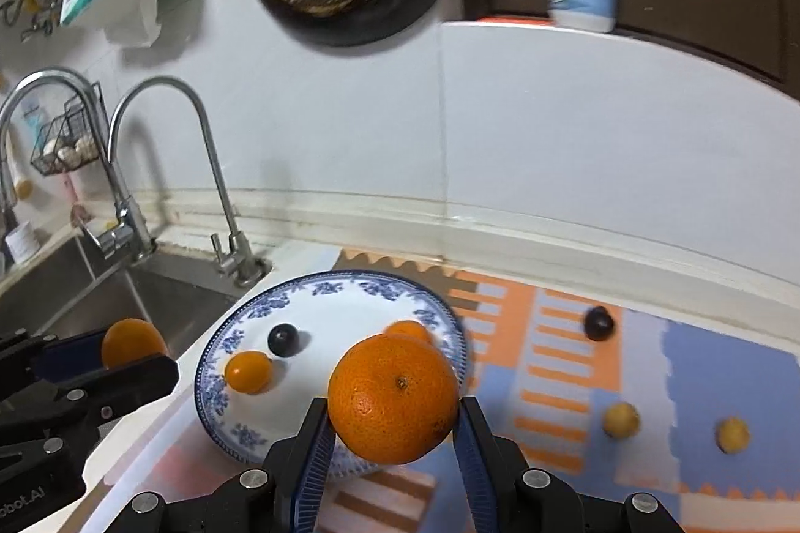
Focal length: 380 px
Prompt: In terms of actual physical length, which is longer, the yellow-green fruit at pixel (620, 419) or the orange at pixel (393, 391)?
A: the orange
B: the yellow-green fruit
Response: A

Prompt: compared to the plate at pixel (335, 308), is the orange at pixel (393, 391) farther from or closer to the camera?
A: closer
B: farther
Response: A

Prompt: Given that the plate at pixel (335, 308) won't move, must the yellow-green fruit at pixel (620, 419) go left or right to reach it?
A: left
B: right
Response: A

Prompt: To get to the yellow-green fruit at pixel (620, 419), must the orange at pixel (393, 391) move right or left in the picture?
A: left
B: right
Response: B

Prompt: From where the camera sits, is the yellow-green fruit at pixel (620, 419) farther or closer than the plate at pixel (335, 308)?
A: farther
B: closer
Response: B

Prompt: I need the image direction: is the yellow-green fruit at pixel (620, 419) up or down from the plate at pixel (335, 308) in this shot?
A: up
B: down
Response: B

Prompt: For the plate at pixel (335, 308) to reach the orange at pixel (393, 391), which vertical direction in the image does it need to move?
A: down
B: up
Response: A

